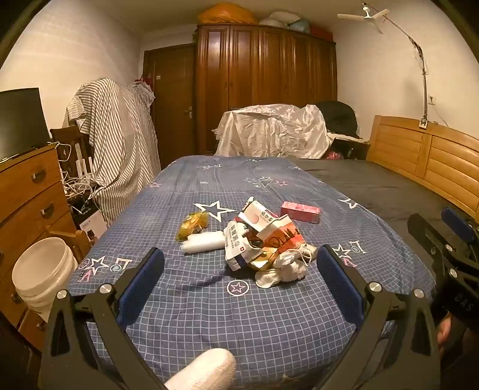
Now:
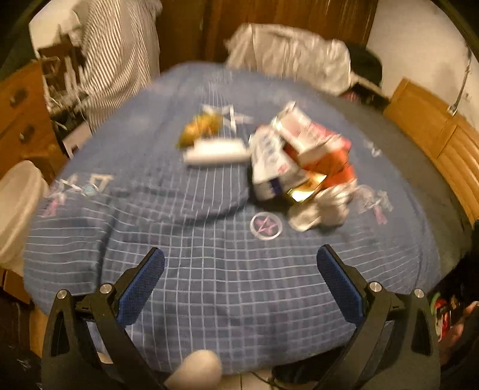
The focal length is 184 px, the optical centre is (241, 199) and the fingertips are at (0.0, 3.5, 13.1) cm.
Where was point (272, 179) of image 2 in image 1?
[236, 257]
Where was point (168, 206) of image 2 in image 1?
[172, 279]
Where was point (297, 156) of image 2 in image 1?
[256, 236]
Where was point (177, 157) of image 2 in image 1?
[177, 247]
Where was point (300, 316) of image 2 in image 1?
[261, 343]
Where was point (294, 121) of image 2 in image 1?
[254, 211]
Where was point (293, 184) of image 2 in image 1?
[251, 257]
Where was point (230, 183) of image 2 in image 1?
[214, 262]
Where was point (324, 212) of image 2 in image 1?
[282, 272]
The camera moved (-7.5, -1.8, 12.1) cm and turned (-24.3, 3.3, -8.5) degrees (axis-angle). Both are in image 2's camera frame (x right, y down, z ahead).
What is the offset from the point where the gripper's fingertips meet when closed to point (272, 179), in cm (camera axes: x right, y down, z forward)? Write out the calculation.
Same point in image 1: (236, 257)
Lens distortion: small
Without the rotation = (236, 257) rotated by (24.3, -3.3, 8.5) degrees = (223, 175)
Disparity in x = 223 − 272 = -49 px
Pixels from centre = 223 − 241 = -18 px
Depth = (focal length × move right − pixels from centre × move ahead) / disparity = (184 × (-7.5) − (-18) × 12.1) / (-49) = (-1380 − (-217.8)) / (-49) = -1162.2 / (-49) = 23.7 cm
Right of the camera = (x − centre x) × depth / focal length = (272 − 241) × 23.7 / 184 = 4.0 cm
Down from the camera = (y − centre y) × depth / focal length = (179 − 199) × 23.7 / 184 = -2.6 cm
Offset = (right, down, depth) − fingertips = (4.0, -2.6, 23.7) − (0.0, 3.5, 13.1) = (4.0, -6.1, 10.6) cm
Would the fingertips close on that exact spot? no
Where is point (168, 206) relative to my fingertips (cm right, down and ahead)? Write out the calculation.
Same point in image 1: (172, 279)
Lens distortion: too large to triangulate
Depth by eye ≈ 21.3 cm
Right of the camera ≈ -8.9 cm
Down from the camera ≈ 0.9 cm
Offset = (right, down, depth) − fingertips = (-8.9, 0.9, 21.3) − (0.0, 3.5, 13.1) = (-8.9, -2.6, 8.2) cm
Would the fingertips close on that exact spot? no
